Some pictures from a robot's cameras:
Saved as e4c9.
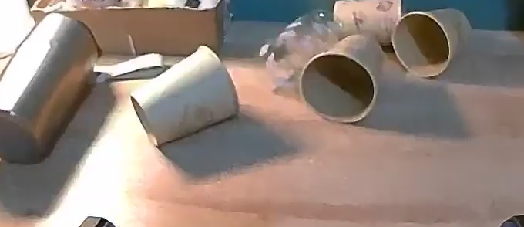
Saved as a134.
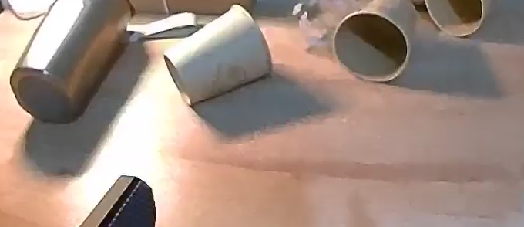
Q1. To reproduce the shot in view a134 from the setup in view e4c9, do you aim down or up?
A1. down

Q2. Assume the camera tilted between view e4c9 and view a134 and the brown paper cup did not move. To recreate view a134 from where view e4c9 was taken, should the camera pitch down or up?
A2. down

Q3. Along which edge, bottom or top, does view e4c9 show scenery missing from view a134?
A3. top

